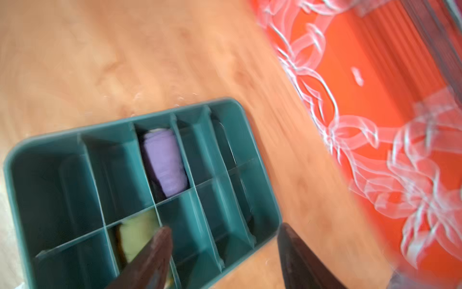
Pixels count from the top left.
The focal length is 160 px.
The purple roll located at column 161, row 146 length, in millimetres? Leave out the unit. 103
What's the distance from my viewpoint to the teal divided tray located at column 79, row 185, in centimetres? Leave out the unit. 25.4
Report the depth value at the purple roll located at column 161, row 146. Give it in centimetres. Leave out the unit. 25.9
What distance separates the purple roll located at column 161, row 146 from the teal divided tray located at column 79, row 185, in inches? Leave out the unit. 5.5
